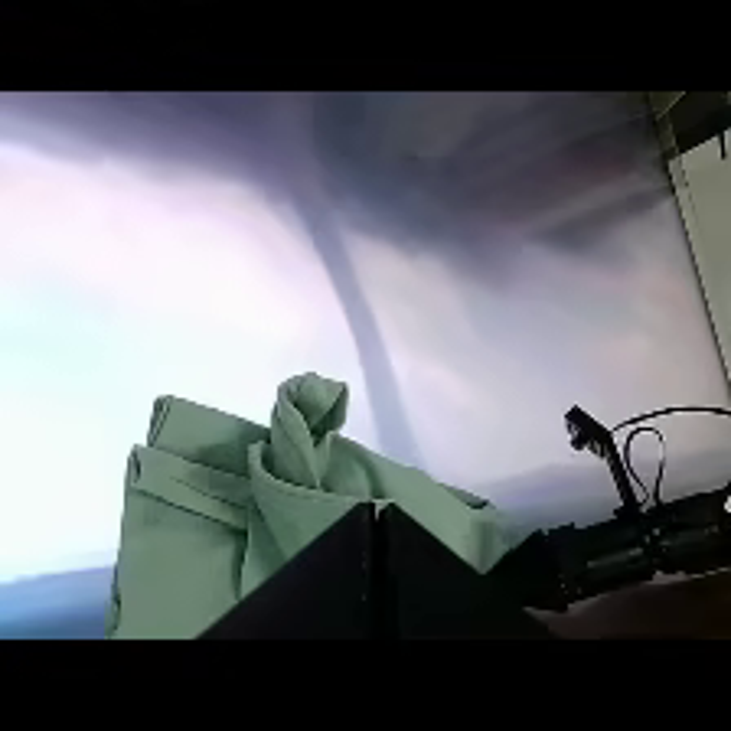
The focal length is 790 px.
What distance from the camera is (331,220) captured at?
0.723 metres

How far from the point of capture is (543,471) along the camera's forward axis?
0.812 metres

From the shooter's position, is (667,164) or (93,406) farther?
(667,164)

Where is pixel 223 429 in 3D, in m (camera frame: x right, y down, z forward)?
(-0.088, 0.037, 0.585)

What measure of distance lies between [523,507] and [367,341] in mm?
235

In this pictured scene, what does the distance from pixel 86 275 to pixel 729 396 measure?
0.909m

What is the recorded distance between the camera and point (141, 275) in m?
0.587

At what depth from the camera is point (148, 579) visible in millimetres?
530

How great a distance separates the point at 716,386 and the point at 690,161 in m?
0.347

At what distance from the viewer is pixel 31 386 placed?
51.6 centimetres

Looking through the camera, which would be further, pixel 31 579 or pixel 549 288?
pixel 549 288

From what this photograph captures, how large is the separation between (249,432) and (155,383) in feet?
0.260

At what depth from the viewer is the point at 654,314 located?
3.419 ft

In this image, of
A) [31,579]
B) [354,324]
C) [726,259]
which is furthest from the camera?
[726,259]

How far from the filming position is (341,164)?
75.4 cm

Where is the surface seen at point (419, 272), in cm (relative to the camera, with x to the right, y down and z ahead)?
(7.7, -10.6, 77.7)

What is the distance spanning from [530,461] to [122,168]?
48.2 cm

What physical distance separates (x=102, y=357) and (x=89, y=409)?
4.0 cm

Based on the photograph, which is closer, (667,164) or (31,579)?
(31,579)

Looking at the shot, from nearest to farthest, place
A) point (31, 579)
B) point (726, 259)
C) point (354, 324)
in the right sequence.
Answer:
1. point (31, 579)
2. point (354, 324)
3. point (726, 259)

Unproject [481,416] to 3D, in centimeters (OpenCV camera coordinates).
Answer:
(13.9, 3.6, 77.7)

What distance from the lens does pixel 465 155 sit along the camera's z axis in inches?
34.84

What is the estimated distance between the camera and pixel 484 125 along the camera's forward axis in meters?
0.928
